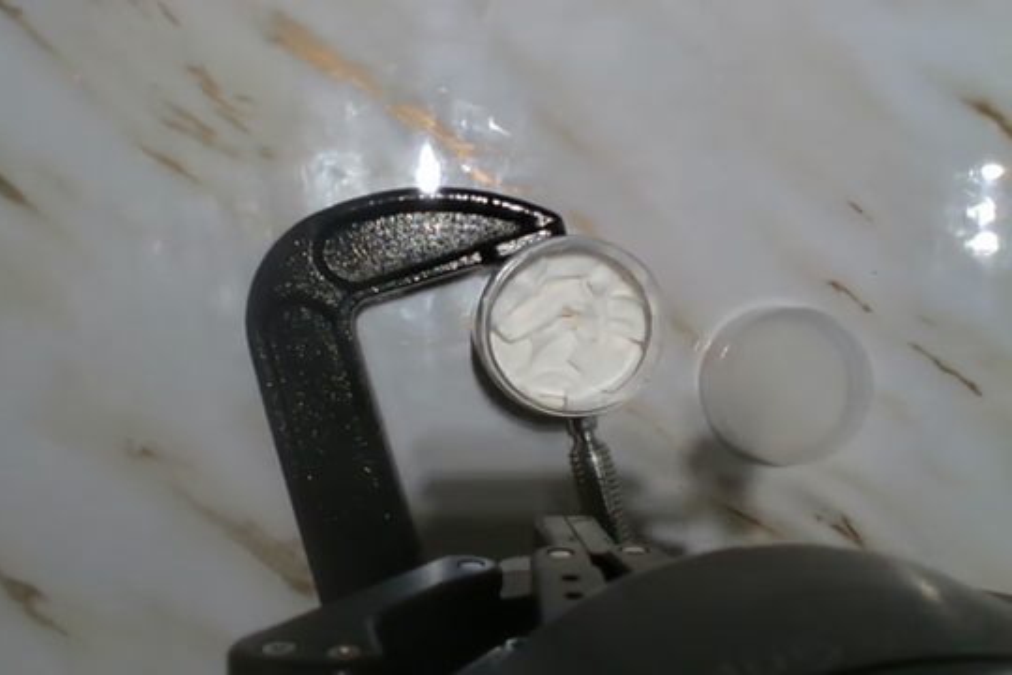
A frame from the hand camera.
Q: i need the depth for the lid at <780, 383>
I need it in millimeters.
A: 362 mm.
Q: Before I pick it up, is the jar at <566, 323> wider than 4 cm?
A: yes
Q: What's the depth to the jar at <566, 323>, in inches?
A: I'd say 12.1 in.
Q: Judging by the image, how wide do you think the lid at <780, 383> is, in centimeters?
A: 7.3 cm
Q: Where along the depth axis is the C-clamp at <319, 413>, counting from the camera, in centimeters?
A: Around 35.3 cm.
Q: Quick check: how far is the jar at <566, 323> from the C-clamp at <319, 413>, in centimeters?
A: Best guess: 11.2 cm.
